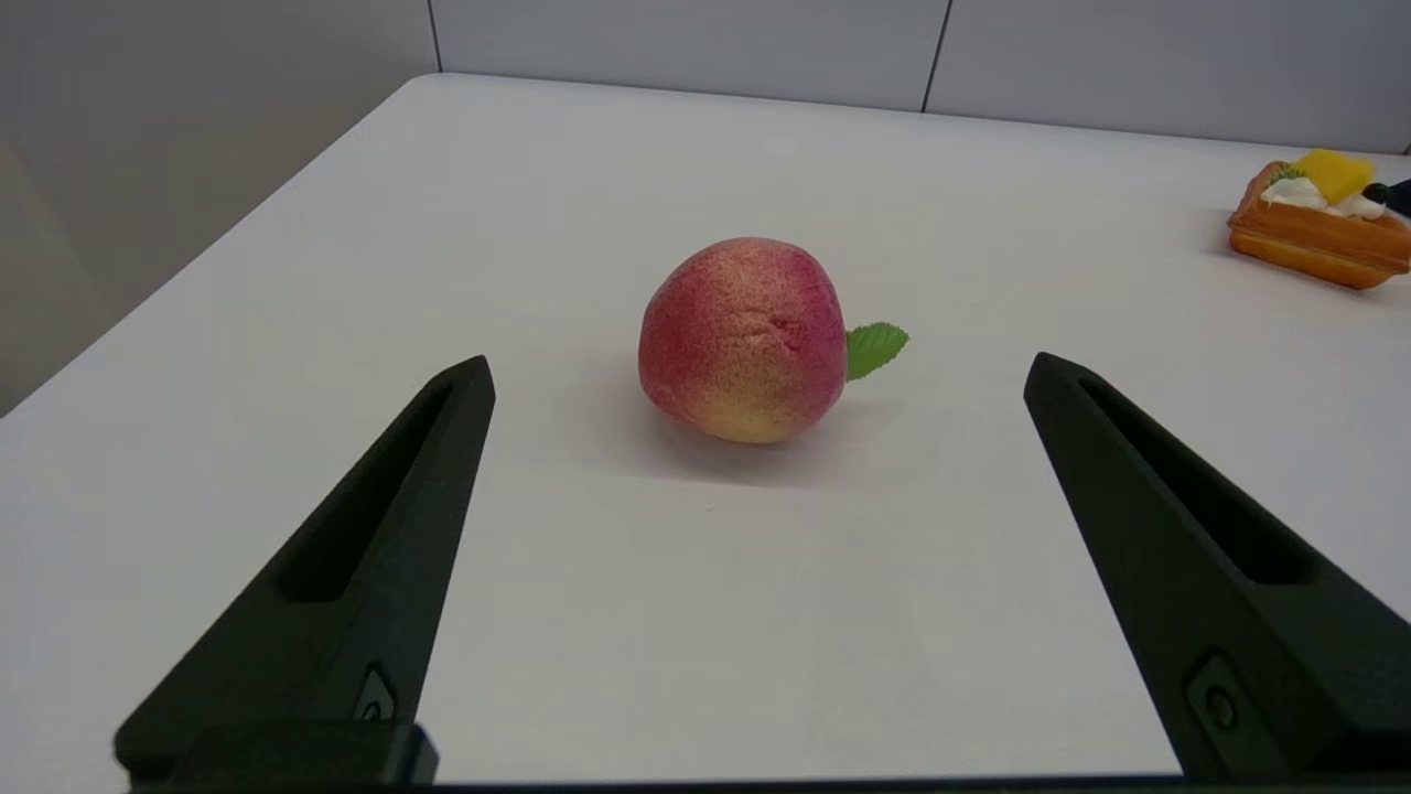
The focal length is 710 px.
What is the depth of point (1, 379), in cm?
87.1
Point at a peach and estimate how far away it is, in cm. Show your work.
Location: (742, 349)
Endpoints: (639, 340), (846, 340)
Size in pixels = 846 − 639 = 207 px
Real size ≈ 7.3 cm
Distance from the camera = focal length × real size / size in pixels = 710 × 7.3 / 207 = 25.0 cm
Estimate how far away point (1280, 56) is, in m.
0.59
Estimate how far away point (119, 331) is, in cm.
31.5
